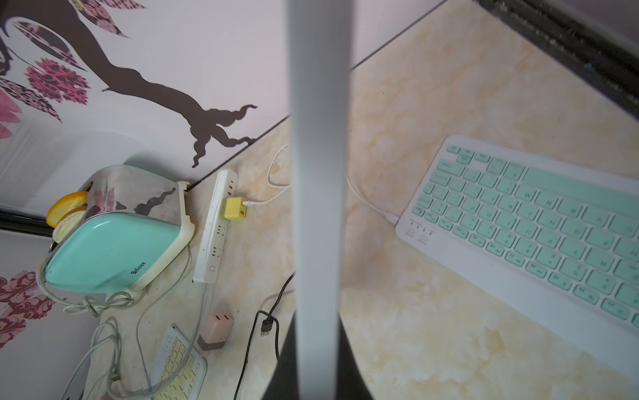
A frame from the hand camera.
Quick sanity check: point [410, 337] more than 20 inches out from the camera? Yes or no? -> no
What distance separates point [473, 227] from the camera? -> ~10 inches
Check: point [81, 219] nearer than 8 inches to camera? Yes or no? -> no
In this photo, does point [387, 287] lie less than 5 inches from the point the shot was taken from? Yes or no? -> no
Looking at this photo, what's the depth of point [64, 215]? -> ~17 inches
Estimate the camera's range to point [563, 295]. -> ~8 inches
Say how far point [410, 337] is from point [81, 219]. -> ~23 inches
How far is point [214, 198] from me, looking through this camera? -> ~19 inches
